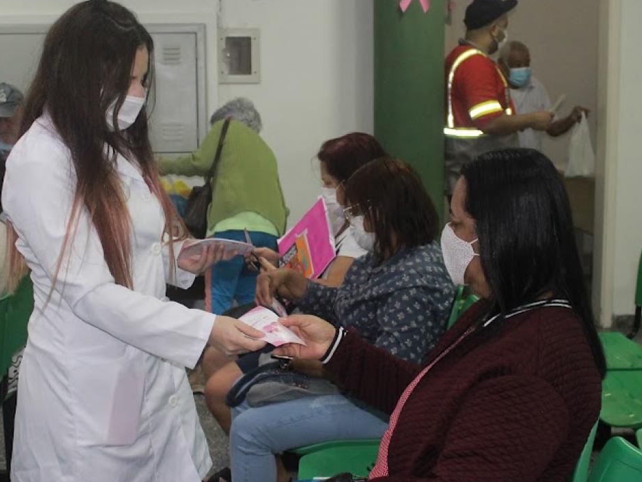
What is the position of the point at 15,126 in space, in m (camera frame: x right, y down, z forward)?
(-0.64, -0.24, 2.05)

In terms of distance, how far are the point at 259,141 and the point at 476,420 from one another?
336 cm

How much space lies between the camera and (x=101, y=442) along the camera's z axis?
190 centimetres

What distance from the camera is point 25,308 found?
358cm

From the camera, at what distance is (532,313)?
1.69 metres

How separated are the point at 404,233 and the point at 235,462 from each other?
0.80 metres

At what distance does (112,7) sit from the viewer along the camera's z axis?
1923 mm

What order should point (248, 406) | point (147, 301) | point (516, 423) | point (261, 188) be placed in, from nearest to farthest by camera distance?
point (516, 423) < point (147, 301) < point (248, 406) < point (261, 188)

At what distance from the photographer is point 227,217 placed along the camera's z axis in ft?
15.3

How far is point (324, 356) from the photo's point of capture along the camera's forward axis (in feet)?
6.96

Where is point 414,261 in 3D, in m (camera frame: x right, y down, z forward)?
(0.26, 0.06, 2.79)

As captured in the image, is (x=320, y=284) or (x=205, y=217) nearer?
(x=320, y=284)

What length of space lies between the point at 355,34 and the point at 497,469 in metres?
4.65

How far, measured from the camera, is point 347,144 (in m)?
3.74

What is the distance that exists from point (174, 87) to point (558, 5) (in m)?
3.29

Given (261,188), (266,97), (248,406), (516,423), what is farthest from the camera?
(266,97)

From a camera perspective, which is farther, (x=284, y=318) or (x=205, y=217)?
(x=205, y=217)

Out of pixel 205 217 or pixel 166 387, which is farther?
pixel 205 217

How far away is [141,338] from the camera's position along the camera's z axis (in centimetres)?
184

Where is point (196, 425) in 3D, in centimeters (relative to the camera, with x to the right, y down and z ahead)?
(-27, 40, 212)

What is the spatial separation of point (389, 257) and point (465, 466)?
4.38ft

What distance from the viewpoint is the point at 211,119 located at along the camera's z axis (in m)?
5.41

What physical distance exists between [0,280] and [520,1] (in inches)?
206
